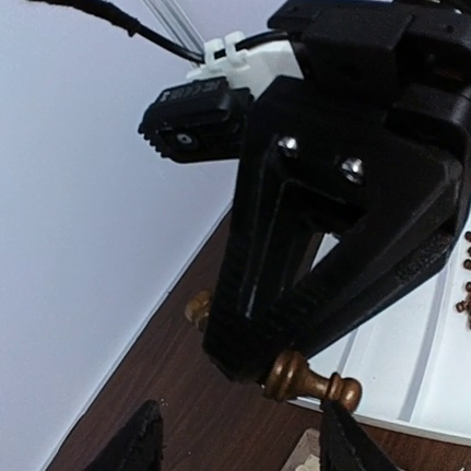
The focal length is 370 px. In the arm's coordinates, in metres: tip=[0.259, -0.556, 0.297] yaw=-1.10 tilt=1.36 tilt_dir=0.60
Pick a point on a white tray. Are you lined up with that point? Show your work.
White tray: at (438, 381)
Spot straight below the gripper: below the image
Gap right in the image ≈ 0.058 m
Gap up in the image ≈ 0.103 m
Image right, in the arm's axes = (cos(yaw), sin(yaw)) = (cos(-1.10), sin(-1.10)) = (0.454, -0.891)
Image up, in the arm's axes = (-sin(yaw), cos(yaw)) = (0.891, 0.454)
Move = gap right × image right + gap up × image up = 0.058 × (0.454, -0.891) + 0.103 × (0.891, 0.454) = (0.118, -0.005) m
New position = tip + move = (0.259, -0.556) + (0.118, -0.005) = (0.377, -0.561) m
Distance to move = √(0.118² + (-0.005)²) = 0.118 m
Lined up (within 0.02 m)? 0.118 ≥ 0.02, so no
